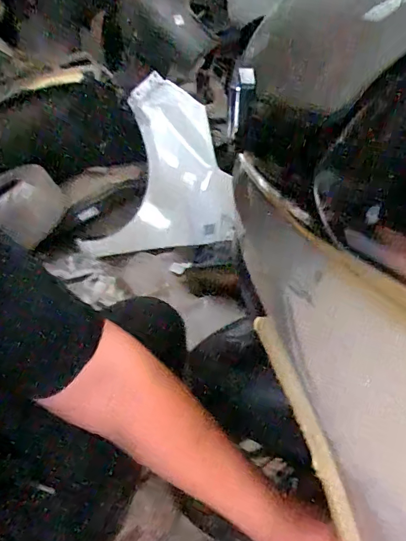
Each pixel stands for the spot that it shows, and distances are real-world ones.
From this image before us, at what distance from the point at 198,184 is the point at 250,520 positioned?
1.698 metres

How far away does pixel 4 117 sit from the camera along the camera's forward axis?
2.197 metres

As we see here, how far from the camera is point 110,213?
6.828ft

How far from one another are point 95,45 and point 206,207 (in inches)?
45.15

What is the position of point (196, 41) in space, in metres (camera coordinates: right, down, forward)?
(-0.031, -1.176, 2.123)

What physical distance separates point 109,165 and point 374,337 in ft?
6.664

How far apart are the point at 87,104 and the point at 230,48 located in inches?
30.09

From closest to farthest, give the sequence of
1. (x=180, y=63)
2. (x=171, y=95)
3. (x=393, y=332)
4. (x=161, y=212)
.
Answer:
(x=393, y=332) → (x=171, y=95) → (x=161, y=212) → (x=180, y=63)

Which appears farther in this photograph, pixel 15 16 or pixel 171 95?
pixel 15 16

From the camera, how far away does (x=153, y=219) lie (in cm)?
205.9

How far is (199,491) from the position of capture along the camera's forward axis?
17.05 inches

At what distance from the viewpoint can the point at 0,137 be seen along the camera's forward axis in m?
2.233

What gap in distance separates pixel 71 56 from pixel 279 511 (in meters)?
2.535

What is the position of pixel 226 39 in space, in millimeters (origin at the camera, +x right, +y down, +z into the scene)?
(113, -1123, 2014)

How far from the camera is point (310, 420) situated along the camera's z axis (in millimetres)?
355

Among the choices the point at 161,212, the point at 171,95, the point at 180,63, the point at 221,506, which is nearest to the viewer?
the point at 221,506

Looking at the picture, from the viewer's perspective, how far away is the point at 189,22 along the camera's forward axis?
2.087m

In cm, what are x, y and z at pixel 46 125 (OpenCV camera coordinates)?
(-80.9, -74.9, 214.1)

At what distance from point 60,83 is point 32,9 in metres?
0.651

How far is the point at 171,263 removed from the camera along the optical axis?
1858 millimetres

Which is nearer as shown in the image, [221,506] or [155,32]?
[221,506]

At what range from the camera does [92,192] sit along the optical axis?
6.887 ft

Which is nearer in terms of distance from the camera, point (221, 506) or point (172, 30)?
point (221, 506)
